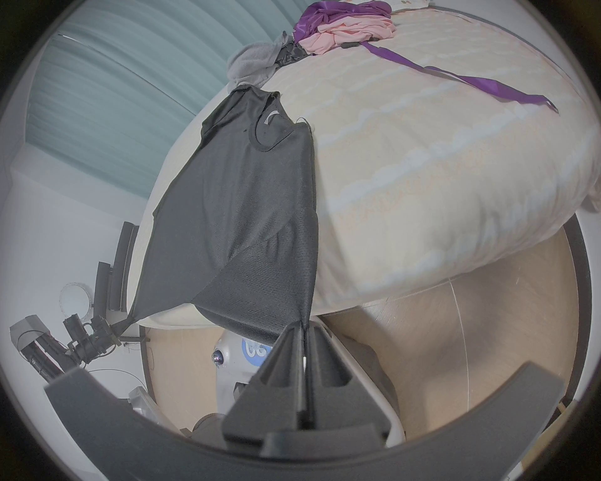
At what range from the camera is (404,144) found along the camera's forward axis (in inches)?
4.37

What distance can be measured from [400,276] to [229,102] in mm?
484

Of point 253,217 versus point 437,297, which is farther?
point 437,297

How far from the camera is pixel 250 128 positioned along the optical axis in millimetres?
255

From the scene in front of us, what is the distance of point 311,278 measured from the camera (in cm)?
11.1

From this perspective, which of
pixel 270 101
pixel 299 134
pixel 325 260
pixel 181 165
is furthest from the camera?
pixel 181 165

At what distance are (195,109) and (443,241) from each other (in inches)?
77.03

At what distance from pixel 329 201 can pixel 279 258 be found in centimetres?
6.3

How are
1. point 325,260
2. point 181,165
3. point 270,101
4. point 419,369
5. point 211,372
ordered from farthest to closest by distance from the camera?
point 211,372, point 181,165, point 419,369, point 270,101, point 325,260

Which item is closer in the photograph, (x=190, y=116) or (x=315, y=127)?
(x=315, y=127)

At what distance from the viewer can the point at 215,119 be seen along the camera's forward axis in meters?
0.324

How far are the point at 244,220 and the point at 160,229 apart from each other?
428mm

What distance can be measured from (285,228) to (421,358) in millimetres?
534

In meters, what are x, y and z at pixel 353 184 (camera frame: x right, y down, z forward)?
(0.044, -0.046, 0.127)

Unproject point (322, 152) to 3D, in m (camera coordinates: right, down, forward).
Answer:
(0.023, -0.090, 0.154)

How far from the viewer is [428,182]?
0.317 ft

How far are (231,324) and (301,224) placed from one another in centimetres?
12.1

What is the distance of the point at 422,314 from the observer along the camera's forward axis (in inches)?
14.70

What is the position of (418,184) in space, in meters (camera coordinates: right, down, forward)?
(0.088, -0.041, 0.100)

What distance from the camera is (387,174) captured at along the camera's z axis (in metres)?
0.114

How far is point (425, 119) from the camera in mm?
104

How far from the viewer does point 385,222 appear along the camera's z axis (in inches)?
4.31
